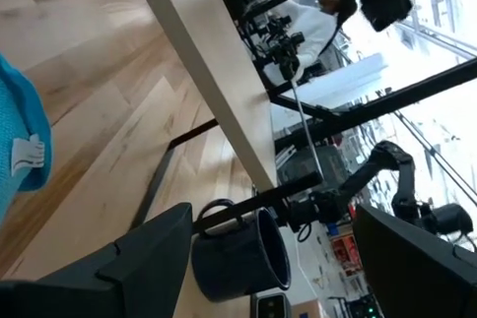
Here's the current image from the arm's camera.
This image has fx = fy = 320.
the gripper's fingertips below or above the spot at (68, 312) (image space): Above.
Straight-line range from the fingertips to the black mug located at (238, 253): 0.27 metres.
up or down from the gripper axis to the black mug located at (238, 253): Down.
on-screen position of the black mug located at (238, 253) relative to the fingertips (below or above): Below.
